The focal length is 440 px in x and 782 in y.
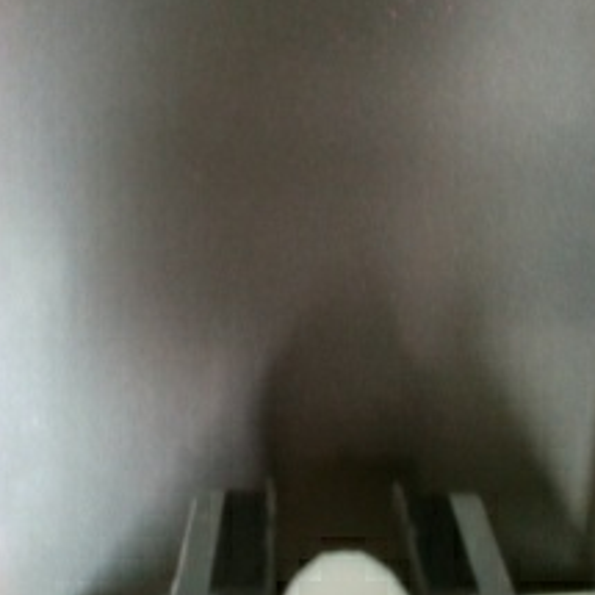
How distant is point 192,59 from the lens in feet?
0.237

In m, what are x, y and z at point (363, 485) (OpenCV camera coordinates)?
(0.014, 0.022, 0.090)

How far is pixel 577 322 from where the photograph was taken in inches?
3.26

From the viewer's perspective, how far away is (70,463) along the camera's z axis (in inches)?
3.46

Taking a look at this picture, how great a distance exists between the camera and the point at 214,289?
81 mm

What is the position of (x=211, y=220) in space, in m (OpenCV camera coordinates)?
(-0.015, -0.008, 0.078)

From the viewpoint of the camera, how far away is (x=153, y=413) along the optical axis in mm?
86

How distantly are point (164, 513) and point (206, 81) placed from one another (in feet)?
0.164

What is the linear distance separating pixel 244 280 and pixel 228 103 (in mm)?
18

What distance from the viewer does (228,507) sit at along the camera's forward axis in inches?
2.92

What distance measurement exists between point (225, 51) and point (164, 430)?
0.140ft

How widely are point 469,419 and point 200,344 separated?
0.175 feet

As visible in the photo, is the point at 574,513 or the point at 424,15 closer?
the point at 424,15

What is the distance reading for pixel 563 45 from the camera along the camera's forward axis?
2.85 inches

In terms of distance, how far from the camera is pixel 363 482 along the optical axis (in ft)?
0.294

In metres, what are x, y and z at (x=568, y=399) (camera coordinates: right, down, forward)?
(0.054, 0.011, 0.086)

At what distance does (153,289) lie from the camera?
0.264ft

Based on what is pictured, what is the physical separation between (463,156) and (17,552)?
9.9 centimetres
